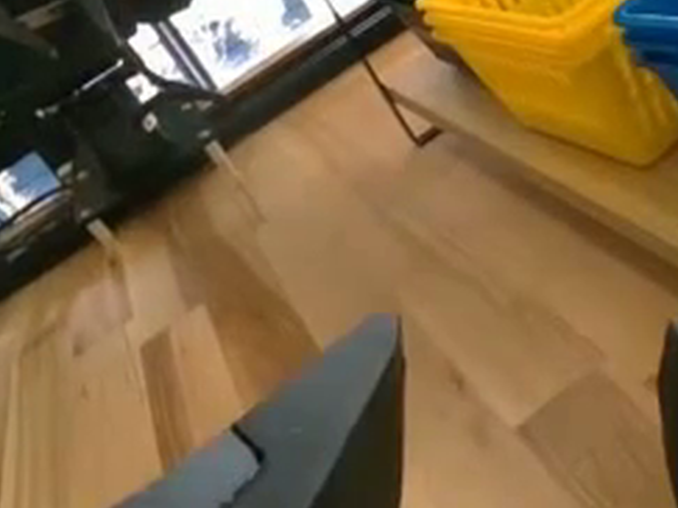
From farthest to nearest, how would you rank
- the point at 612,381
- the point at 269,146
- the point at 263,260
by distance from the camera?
the point at 269,146
the point at 263,260
the point at 612,381

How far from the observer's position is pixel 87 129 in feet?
2.326

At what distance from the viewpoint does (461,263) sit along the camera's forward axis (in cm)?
42.0

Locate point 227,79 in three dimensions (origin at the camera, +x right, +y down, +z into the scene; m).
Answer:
(-0.097, -0.157, 0.818)

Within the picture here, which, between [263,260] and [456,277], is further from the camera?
[263,260]

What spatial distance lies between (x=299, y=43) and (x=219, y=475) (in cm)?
74.7

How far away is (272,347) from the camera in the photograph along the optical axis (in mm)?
454

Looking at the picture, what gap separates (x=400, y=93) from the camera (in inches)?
20.21

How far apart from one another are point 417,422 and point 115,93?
1.480ft

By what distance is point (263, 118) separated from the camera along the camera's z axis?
0.748m

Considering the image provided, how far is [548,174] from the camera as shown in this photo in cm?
35.7

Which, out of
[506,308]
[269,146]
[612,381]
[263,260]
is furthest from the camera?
[269,146]

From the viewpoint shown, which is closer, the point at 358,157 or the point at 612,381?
the point at 612,381

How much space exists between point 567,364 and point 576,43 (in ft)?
0.395

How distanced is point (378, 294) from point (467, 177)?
9.1 cm

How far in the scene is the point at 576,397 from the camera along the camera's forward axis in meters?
0.315

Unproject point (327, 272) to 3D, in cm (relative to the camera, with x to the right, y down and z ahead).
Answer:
(-0.4, 0.9, 48.3)

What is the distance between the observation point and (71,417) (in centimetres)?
51.2

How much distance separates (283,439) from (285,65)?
72.2 centimetres

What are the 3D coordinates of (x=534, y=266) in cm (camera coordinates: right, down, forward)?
(8.6, 0.5, 38.8)

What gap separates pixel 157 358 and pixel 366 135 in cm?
20.2

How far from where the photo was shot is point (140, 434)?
460 mm
